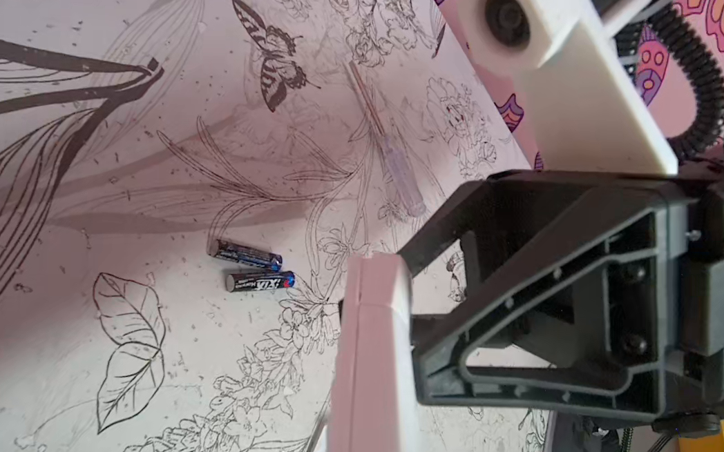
the surface at x=582, y=12 → the surface at x=230, y=176 length - 218 millimeters.
distance from camera to the surface at x=68, y=87 - 244 millimeters.
the surface at x=346, y=115 distance from lens - 403 millimeters.
which farther the surface at x=274, y=4 or the surface at x=582, y=12 - The surface at x=274, y=4.
